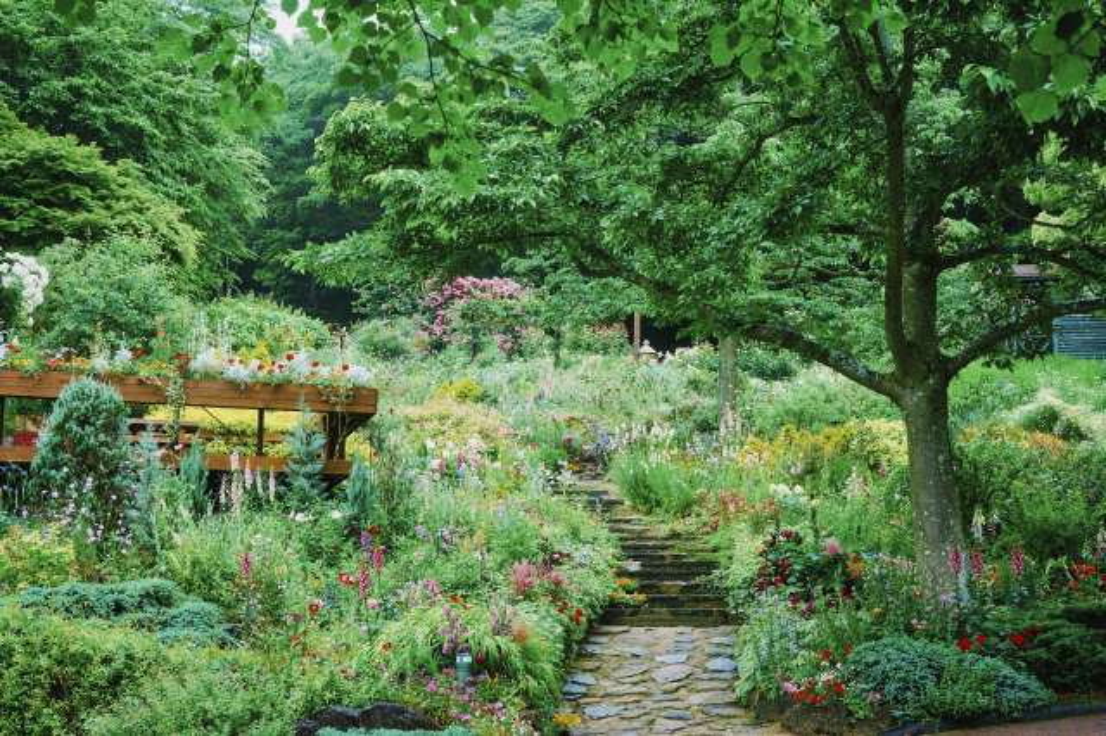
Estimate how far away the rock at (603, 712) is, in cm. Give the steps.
Edges: (584, 713), (622, 708)
Physical span ≈ 24.3 cm
Span in the image = √((622 − 584)² + (713 − 708)²) = 38 px
Focal length ≈ 1030 px
Depth = focal length × physical span / span in the image = 1030 × 24.3 / 38 = 658.7 cm
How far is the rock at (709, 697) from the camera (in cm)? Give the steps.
Edges: (690, 699), (734, 696)
Physical span ≈ 29.5 cm
Span in the image = √((734 − 690)² + (699 − 696)²) = 44 px
Depth = focal length × physical span / span in the image = 1030 × 29.5 / 44 = 690.6 cm
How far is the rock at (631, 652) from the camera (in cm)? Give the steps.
Edges: (619, 652), (647, 652)
Physical span ≈ 21.2 cm
Span in the image = 647 − 619 = 28 px
Depth = focal length × physical span / span in the image = 1030 × 21.2 / 28 = 779.9 cm
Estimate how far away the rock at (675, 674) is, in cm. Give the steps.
Edges: (653, 676), (693, 671)
Physical span ≈ 28.0 cm
Span in the image = √((693 − 653)² + (676 − 671)²) = 40 px
Depth = focal length × physical span / span in the image = 1030 × 28.0 / 40 = 721.0 cm
